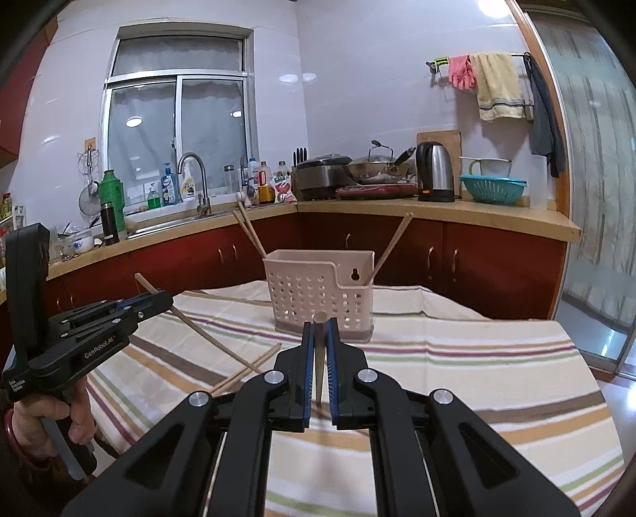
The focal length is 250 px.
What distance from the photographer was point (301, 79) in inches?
62.53

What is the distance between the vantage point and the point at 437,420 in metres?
0.057

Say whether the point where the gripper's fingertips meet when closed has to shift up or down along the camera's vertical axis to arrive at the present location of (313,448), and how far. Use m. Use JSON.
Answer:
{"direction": "down", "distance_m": 0.164}

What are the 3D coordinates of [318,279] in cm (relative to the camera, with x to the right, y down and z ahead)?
(-0.1, 1.7, 38.1)

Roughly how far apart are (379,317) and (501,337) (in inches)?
9.77

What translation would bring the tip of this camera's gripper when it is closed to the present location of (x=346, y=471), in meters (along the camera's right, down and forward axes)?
(0.027, 0.172, 0.055)

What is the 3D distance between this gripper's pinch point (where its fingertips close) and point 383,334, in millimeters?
320

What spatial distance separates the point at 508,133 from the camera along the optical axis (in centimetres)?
73.2

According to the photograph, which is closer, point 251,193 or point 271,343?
point 271,343

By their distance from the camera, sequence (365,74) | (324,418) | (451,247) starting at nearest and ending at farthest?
(324,418) → (451,247) → (365,74)

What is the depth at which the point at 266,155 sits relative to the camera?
157.9cm

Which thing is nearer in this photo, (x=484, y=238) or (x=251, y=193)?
(x=484, y=238)

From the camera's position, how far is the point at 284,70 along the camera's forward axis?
1472mm

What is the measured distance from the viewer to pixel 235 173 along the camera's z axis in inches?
58.43

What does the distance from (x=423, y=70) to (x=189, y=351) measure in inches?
61.68

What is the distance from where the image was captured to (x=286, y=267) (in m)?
0.396

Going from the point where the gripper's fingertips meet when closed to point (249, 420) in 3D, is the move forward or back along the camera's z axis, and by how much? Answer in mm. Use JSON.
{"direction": "back", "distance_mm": 71}

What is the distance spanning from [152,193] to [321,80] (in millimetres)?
1444

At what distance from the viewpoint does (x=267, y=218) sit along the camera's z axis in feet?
3.491

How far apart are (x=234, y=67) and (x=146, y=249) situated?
167.0 centimetres

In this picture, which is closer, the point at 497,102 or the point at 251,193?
the point at 497,102

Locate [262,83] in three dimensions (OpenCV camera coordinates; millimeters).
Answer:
(-426, -1378, 1398)

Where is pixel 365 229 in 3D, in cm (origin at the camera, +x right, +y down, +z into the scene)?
(16.7, -14.2, 87.5)

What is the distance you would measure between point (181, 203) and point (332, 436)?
1.467 metres

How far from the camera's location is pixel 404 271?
78.6 centimetres

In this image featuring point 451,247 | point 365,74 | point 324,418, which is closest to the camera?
point 324,418

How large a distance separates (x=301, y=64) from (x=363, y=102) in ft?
2.777
